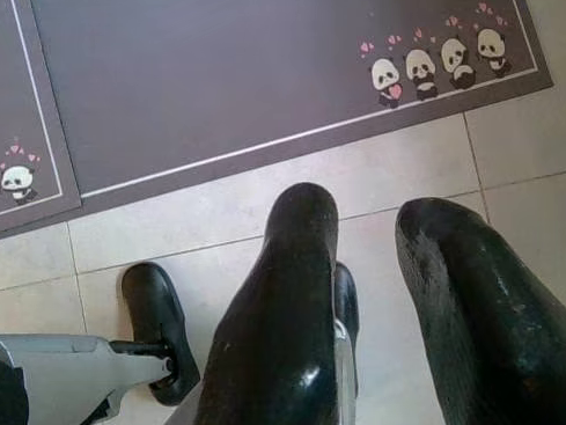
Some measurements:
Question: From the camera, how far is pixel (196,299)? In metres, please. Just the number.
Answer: 0.666

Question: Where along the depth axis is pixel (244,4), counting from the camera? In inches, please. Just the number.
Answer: 25.6

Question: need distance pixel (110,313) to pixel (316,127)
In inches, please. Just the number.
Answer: 15.2

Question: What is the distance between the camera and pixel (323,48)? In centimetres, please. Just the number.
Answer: 63.9

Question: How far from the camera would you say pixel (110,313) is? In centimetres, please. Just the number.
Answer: 68.0

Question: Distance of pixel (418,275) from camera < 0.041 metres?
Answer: no

